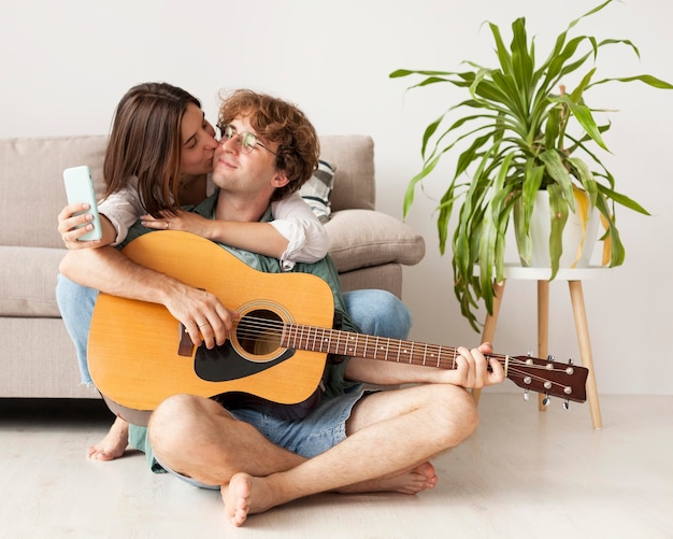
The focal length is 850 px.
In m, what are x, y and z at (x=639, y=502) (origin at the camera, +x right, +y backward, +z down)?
(0.59, -1.66, 0.46)

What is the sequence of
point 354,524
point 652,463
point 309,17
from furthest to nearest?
point 309,17
point 652,463
point 354,524

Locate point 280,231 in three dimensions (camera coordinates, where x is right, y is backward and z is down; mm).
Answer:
(-112, -1686, -75)

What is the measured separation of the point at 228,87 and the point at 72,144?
1.91 ft

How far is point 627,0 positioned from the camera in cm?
303

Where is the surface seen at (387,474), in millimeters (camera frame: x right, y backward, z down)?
(95, -1575, 382)

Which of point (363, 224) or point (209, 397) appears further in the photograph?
point (363, 224)

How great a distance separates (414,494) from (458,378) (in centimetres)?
28

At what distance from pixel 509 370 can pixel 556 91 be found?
5.92ft

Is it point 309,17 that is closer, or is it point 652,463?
point 652,463

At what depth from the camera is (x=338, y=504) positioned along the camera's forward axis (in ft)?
5.16

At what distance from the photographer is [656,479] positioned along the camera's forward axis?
185 centimetres

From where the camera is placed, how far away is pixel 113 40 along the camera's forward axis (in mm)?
2906

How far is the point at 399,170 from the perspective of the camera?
3.05 m

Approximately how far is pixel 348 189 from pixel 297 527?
4.83ft

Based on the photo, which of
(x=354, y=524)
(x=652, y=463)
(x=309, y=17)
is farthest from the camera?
(x=309, y=17)

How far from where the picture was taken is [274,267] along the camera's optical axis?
1697 mm

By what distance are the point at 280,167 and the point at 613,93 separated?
175 cm

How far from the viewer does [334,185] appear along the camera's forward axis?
8.92 feet

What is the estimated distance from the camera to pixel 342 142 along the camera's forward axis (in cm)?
276

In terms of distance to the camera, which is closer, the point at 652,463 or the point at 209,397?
the point at 209,397

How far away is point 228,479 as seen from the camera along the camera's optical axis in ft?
4.94

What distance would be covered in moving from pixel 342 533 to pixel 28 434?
107cm
